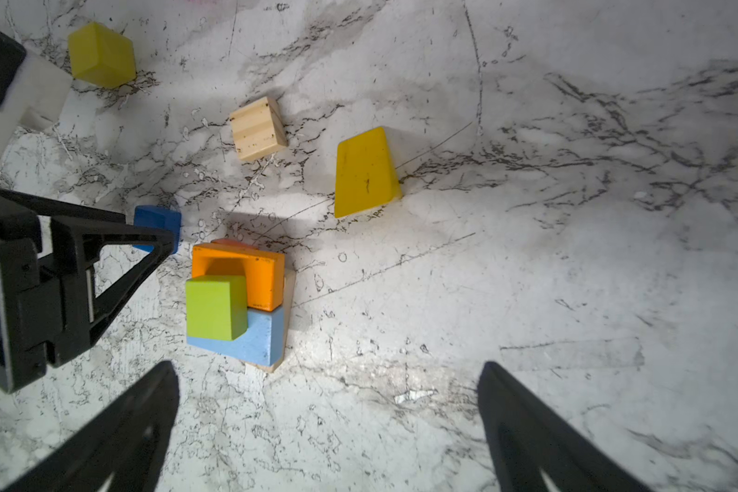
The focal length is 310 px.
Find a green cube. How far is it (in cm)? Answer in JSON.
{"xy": [216, 307], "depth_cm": 16.8}
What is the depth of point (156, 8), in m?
0.237
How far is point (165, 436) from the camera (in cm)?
8.8
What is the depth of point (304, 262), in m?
0.199
